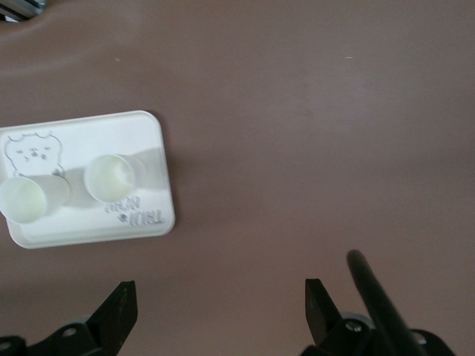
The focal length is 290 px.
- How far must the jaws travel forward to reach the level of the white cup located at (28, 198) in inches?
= 11.9
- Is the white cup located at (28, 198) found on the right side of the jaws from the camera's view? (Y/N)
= N
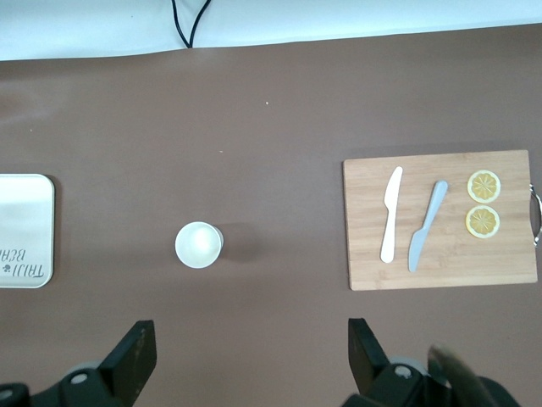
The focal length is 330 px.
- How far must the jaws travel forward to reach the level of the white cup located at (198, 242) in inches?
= 15.0
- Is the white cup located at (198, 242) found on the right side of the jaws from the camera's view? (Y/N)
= N
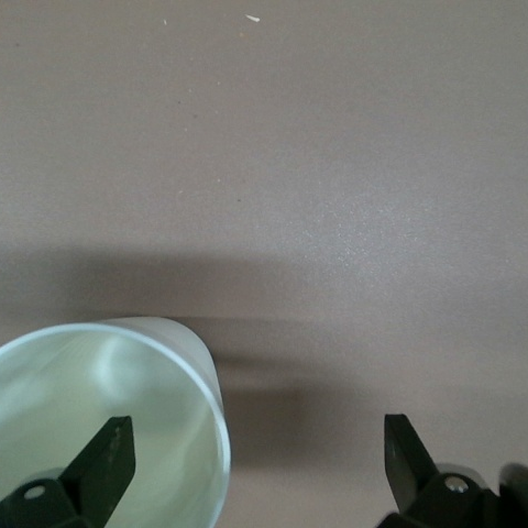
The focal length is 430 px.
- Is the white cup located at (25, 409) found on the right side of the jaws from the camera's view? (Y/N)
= N
